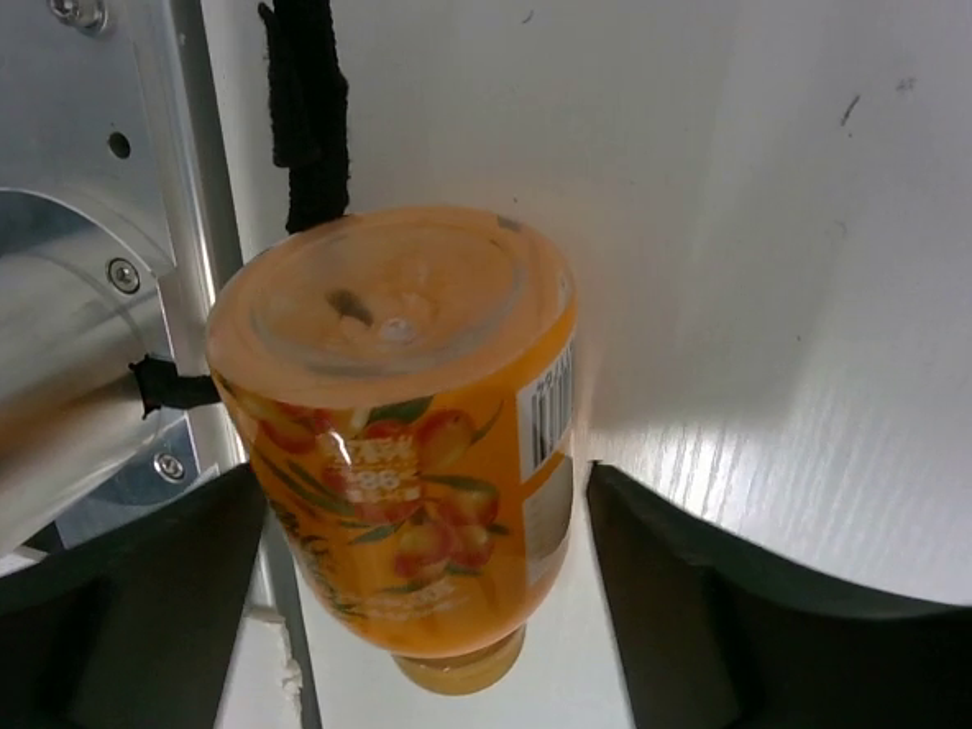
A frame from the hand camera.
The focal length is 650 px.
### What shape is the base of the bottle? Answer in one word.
Round

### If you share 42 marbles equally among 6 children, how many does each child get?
Each child gets 7 marbles.

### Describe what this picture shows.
An orange bottle with pictures of fruit on its label sits between two dark gripper fingers over a white surface, with metal parts and black straps at the left.

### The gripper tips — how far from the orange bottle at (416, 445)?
0.058 metres

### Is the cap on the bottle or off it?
On the bottle

